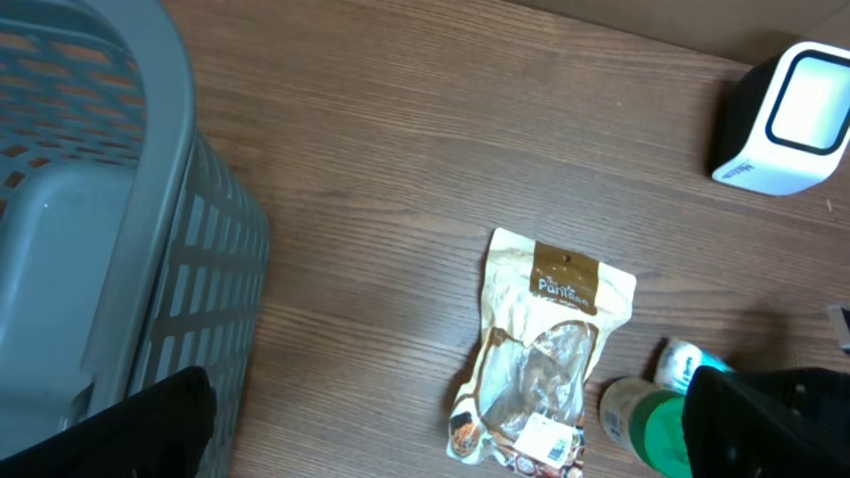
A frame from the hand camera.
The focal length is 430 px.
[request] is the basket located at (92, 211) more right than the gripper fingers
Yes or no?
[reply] No
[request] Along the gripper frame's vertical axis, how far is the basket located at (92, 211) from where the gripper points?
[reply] Down by 82 millimetres
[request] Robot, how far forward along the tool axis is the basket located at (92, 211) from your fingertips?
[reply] 304 millimetres
